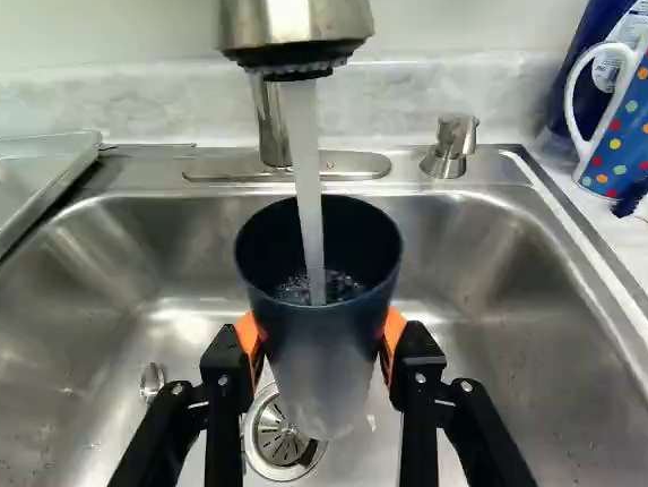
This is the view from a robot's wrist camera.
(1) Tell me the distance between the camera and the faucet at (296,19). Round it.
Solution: 7 centimetres
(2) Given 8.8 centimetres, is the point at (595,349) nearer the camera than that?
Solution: No
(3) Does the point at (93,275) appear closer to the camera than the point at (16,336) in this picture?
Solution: No
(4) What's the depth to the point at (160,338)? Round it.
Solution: 40 centimetres
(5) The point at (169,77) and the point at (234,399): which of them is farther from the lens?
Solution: The point at (169,77)
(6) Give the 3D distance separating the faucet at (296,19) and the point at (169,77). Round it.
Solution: 37 centimetres
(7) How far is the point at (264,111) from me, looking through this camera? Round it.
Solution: 27 centimetres
